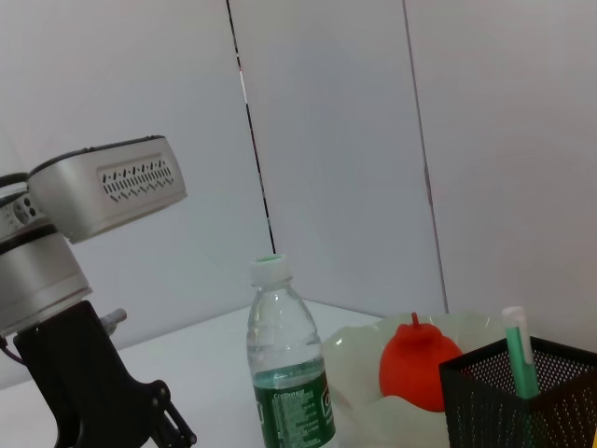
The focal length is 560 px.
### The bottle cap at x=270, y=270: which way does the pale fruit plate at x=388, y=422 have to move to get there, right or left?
left

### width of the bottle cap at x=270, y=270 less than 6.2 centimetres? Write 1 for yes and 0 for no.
1

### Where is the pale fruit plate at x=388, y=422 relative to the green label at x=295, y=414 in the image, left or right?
right

